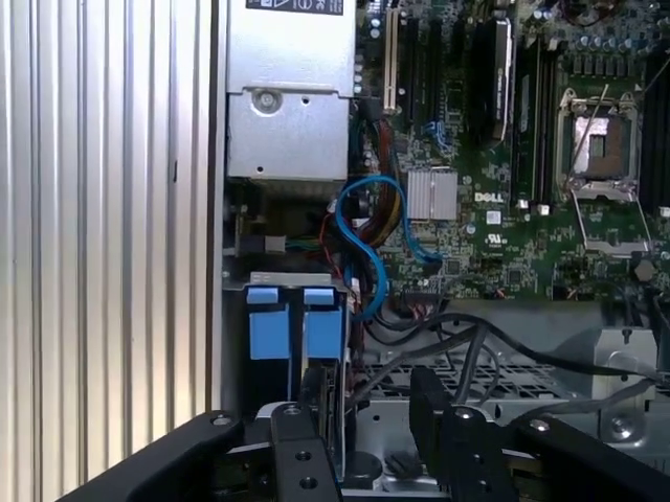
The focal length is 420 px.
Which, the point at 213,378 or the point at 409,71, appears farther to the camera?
the point at 409,71

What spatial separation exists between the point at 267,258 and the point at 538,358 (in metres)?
0.243

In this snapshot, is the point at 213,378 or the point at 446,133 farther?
the point at 446,133

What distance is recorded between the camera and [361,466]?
0.260 meters

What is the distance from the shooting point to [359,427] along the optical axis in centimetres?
29.1

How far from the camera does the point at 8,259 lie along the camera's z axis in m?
0.368

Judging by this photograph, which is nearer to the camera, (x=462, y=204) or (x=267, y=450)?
(x=267, y=450)

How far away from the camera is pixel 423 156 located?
36.3 cm

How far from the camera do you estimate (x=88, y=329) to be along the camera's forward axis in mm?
376

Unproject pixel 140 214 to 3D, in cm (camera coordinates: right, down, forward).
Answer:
(-17.8, -3.7, 37.5)

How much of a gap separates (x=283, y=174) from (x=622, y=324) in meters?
0.372

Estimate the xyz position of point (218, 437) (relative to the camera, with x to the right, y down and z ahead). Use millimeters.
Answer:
(-28, 43, 98)

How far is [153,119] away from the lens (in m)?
0.372

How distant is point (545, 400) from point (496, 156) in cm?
20.6

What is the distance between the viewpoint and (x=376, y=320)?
1.202 ft

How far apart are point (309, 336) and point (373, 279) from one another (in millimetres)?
97

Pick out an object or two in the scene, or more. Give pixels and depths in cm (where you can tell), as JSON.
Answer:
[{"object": "blue cable", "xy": [380, 271]}, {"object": "disk", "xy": [267, 335], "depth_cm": 22.8}]

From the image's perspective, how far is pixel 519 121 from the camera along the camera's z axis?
0.356 meters
